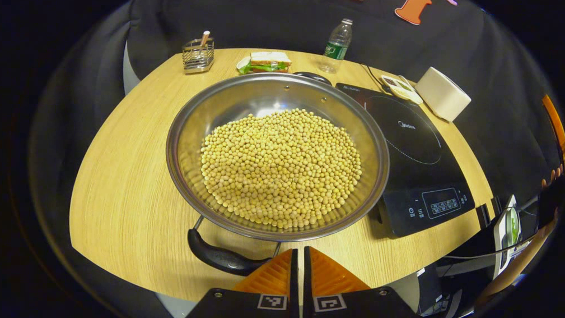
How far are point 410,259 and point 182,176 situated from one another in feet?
1.047

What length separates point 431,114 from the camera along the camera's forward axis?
429mm

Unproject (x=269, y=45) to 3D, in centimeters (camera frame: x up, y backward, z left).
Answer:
(48.7, -54.0, 6.2)

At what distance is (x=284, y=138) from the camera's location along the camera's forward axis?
24.2 centimetres

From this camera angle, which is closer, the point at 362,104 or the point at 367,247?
the point at 367,247

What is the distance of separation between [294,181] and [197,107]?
0.163 meters

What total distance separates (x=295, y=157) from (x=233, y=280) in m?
0.186

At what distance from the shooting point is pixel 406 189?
0.192 meters

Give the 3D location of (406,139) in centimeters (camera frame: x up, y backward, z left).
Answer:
(4.0, -25.3, -21.5)

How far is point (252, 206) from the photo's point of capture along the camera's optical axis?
183 millimetres

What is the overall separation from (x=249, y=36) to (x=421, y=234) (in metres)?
0.789

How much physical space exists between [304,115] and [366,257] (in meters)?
0.247

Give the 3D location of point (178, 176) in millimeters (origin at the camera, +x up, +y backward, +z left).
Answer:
(-18, -146, 98)

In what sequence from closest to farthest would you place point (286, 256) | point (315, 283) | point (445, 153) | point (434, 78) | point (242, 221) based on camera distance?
point (315, 283), point (286, 256), point (242, 221), point (445, 153), point (434, 78)

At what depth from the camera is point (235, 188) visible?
0.193m

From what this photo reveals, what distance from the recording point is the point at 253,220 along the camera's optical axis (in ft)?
0.563

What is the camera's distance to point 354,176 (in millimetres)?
207

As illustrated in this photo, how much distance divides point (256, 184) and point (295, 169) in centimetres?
5.2

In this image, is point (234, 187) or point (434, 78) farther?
point (434, 78)

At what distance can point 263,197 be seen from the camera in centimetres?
19.1

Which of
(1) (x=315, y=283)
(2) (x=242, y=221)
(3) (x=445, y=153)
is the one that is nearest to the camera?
(1) (x=315, y=283)

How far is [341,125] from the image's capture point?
252 millimetres
